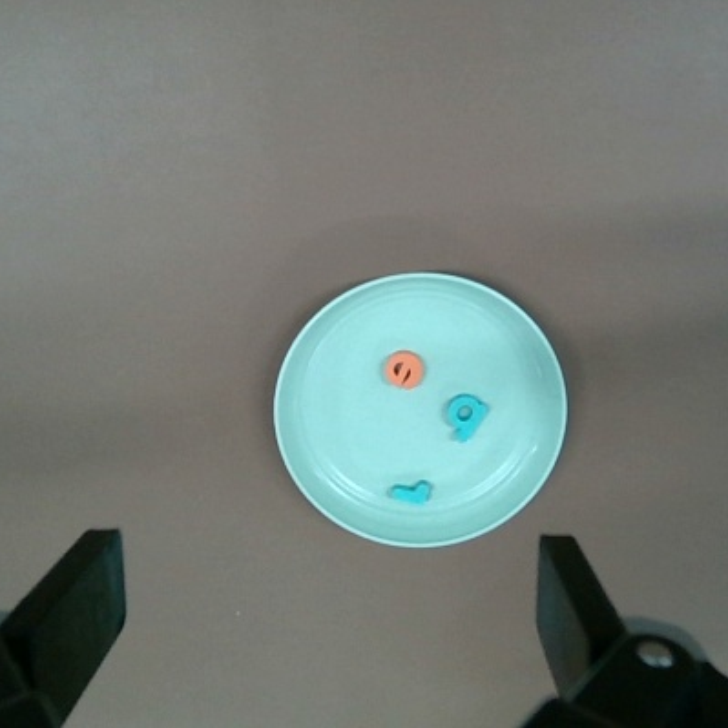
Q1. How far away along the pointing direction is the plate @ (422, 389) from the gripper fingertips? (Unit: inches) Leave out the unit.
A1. 13.0

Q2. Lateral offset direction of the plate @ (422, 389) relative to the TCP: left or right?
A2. right

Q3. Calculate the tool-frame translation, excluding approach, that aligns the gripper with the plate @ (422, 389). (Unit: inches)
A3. right: 1.6; down: 1.8

